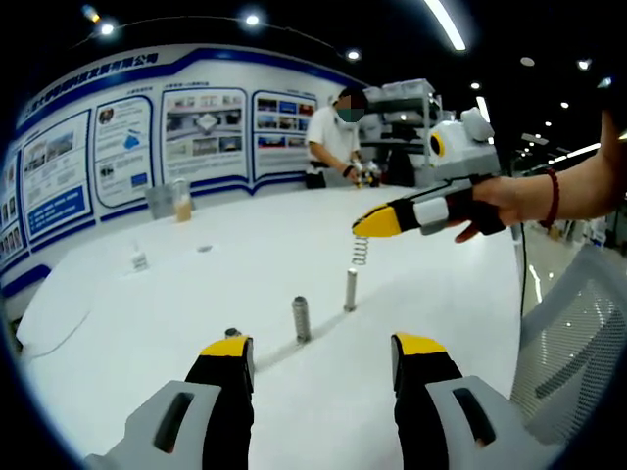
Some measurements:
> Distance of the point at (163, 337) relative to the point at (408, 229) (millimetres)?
Approx. 316 mm
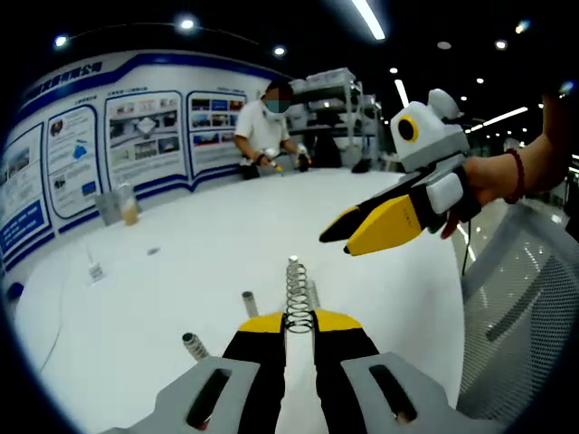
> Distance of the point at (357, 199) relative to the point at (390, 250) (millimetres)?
Approx. 383 mm
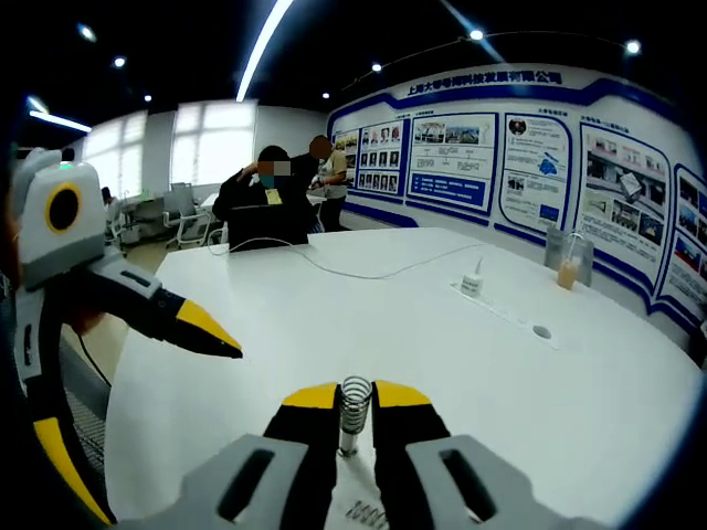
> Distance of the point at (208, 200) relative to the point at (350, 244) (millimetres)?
Approx. 2175 mm
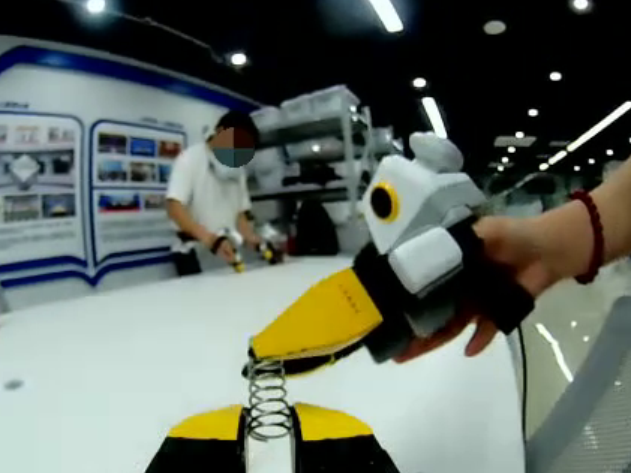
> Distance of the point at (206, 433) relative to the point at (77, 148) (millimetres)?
Approx. 2423 mm
